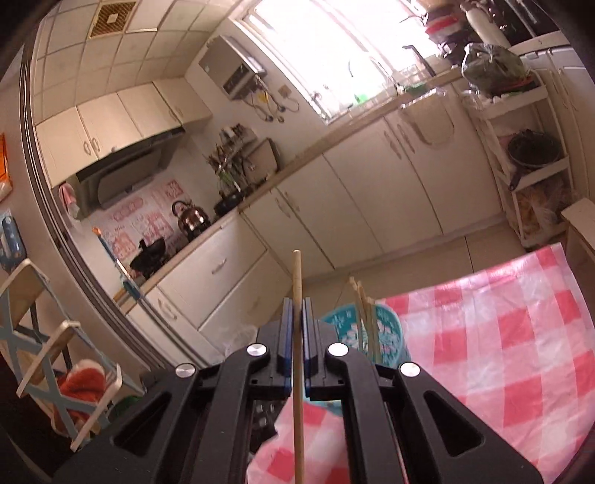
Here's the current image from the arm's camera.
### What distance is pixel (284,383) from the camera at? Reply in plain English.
Seen from the camera, pixel (284,383) lies at a depth of 6.8 cm.

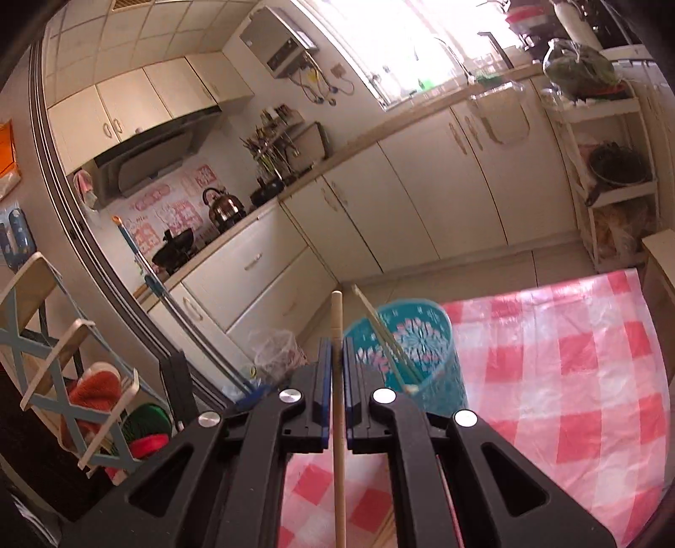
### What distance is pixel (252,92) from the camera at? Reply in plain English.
Seen from the camera, pixel (252,92) lies at a depth of 161.1 cm.

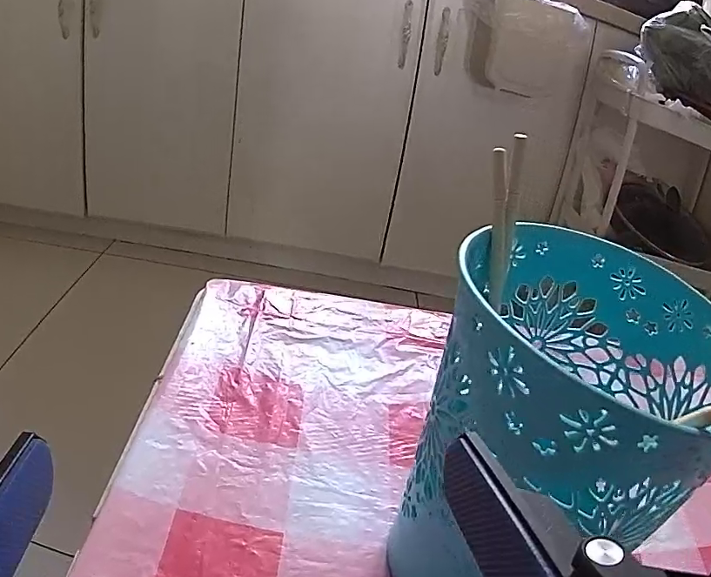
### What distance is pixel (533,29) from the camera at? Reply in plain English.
Seen from the camera, pixel (533,29) lies at a depth of 86.5 cm.

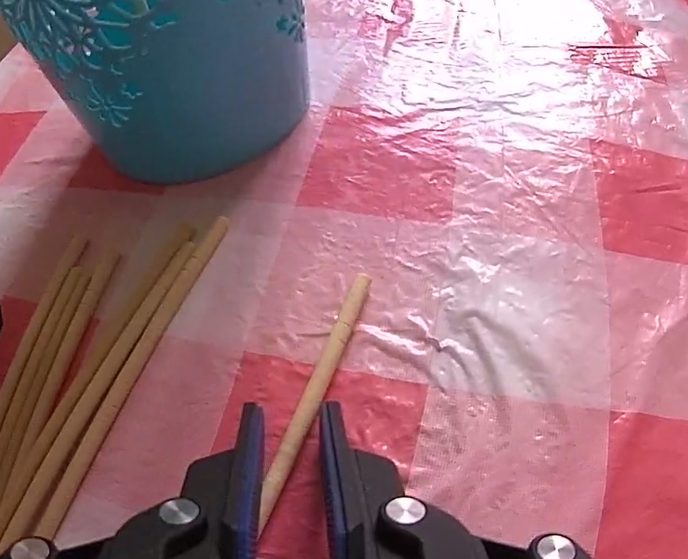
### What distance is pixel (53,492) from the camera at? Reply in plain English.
Seen from the camera, pixel (53,492) lies at a depth of 12.1 cm.

